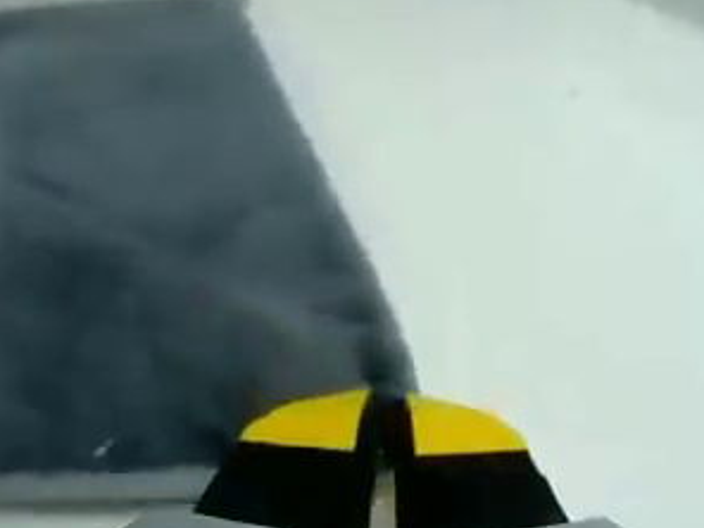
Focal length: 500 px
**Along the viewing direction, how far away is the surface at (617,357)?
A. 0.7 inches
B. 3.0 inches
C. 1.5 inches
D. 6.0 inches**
D

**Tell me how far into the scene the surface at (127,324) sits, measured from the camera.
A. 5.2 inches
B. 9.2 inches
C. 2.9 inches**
A

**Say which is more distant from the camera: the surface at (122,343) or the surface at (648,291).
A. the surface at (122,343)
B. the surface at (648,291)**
B

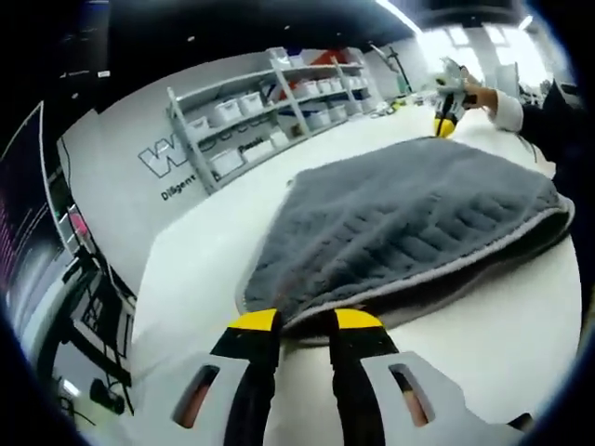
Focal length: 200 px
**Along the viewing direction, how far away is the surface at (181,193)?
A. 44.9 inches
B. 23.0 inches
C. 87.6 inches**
C

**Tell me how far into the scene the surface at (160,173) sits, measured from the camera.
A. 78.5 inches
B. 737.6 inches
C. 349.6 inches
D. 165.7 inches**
A

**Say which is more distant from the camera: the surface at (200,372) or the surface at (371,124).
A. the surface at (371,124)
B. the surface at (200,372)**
A

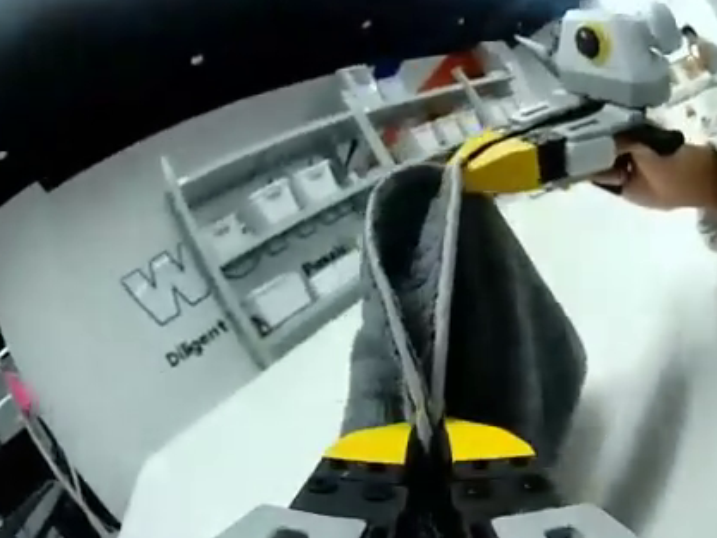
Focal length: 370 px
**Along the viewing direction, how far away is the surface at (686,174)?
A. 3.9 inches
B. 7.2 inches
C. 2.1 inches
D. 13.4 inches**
B

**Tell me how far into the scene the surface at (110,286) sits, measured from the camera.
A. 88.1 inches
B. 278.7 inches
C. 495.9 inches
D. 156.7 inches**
A

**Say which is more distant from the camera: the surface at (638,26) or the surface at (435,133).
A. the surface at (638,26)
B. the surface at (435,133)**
B

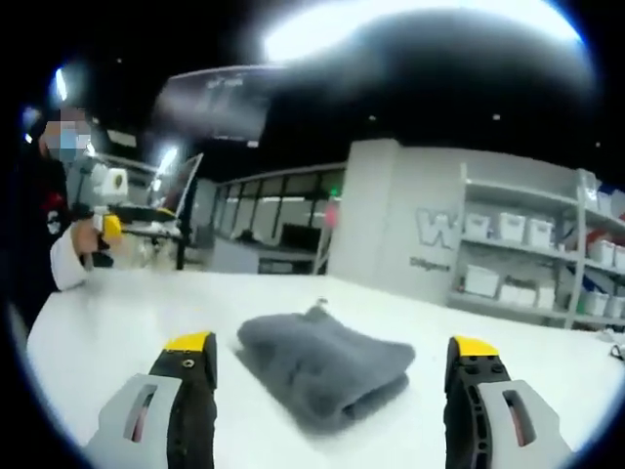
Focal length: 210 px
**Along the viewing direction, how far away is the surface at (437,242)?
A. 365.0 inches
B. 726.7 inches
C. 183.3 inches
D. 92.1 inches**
D

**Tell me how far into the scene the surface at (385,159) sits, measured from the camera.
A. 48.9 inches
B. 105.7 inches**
B

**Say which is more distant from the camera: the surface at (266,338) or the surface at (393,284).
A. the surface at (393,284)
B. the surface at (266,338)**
A

